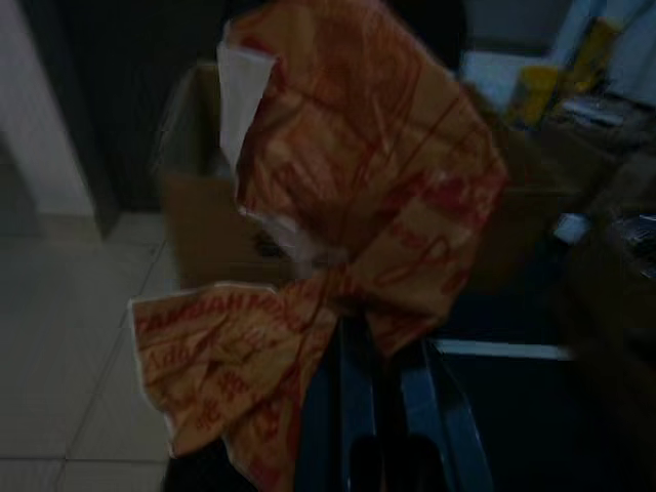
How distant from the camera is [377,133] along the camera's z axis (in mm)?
91

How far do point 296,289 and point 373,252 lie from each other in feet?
0.102

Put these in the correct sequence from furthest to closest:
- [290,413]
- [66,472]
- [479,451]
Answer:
[66,472], [290,413], [479,451]

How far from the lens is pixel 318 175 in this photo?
10.2 centimetres

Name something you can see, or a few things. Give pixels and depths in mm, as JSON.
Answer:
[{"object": "crumpled orange paper wrapper", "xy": [337, 237], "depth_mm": 103}]

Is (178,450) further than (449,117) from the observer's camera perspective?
Yes

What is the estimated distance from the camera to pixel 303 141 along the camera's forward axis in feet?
0.341

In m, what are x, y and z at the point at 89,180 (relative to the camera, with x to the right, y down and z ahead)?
(-0.641, -0.173, 1.087)

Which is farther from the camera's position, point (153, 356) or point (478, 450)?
point (153, 356)

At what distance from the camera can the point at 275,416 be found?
0.112 meters

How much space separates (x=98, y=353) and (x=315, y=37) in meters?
0.943

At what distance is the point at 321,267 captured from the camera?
4.38 inches

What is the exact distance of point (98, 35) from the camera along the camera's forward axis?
3.015ft

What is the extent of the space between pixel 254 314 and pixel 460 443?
59mm

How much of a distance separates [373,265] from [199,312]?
57mm

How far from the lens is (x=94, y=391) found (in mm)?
809

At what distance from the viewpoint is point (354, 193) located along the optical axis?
0.096 m

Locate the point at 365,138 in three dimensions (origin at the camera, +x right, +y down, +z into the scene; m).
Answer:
(0.007, -0.024, 0.093)
